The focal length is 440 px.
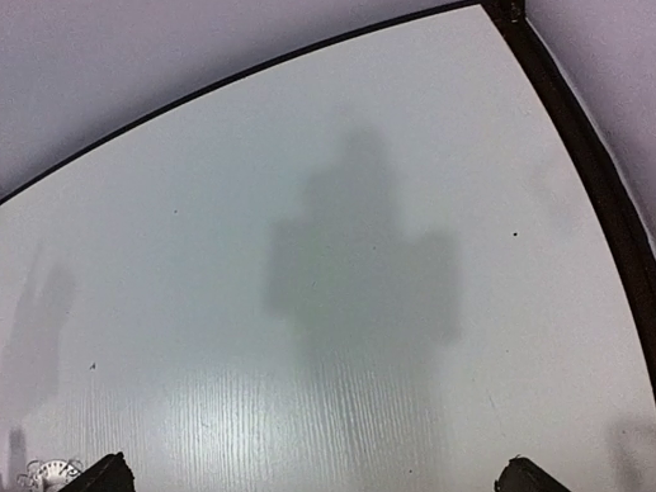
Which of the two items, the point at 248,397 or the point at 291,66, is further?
the point at 291,66

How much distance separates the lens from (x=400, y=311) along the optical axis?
1.103 ft

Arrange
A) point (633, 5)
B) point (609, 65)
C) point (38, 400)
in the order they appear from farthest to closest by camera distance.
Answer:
point (38, 400) > point (609, 65) > point (633, 5)

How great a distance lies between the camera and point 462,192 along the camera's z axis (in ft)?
1.18

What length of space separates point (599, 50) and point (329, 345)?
1.178 feet

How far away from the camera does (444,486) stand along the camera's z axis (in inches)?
10.66

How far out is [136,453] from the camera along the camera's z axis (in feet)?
1.18

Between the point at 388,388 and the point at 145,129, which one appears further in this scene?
the point at 145,129

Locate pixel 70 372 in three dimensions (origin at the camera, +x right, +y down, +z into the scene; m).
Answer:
(-0.296, 0.142, 0.425)

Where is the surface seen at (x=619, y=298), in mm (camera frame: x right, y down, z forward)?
(222, 37, 279)

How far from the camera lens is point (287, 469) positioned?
1.021ft

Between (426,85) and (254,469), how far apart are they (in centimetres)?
39.5

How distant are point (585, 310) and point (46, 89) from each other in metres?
0.68

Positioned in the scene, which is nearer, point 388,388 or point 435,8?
point 388,388

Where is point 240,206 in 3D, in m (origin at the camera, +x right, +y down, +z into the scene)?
(-0.088, -0.041, 0.432)

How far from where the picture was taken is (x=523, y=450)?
0.864ft

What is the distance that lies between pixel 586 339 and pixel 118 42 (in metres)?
0.59

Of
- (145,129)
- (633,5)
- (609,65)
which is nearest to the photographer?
(633,5)

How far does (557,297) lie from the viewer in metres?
0.30

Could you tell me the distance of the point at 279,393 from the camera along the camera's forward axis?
1.114 ft

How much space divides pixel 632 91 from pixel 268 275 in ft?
1.18

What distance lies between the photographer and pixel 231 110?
0.50 meters

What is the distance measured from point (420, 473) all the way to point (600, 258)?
214 millimetres
